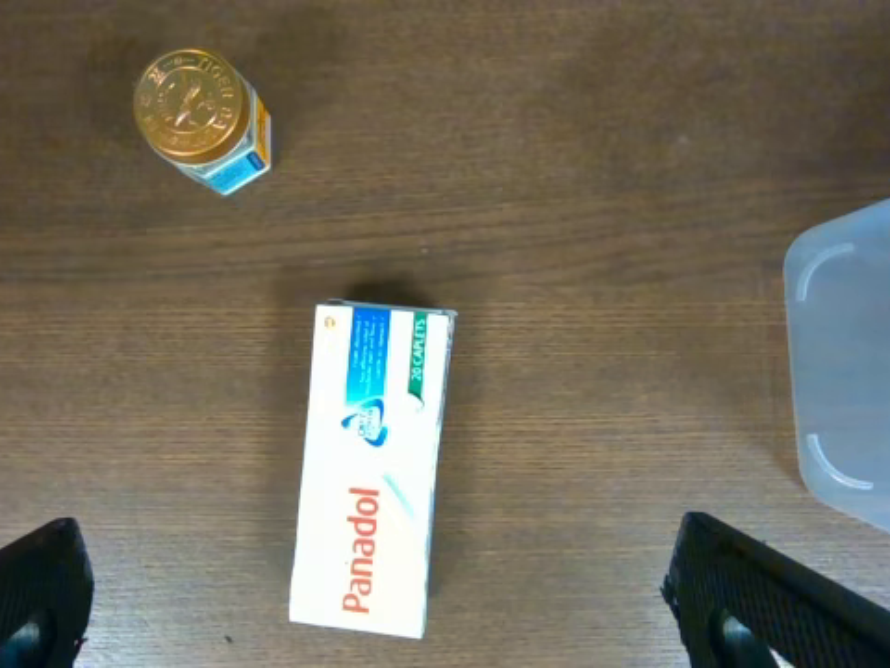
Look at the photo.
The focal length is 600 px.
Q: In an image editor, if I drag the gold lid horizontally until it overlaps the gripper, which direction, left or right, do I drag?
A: Right
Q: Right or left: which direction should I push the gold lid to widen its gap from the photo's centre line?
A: Left
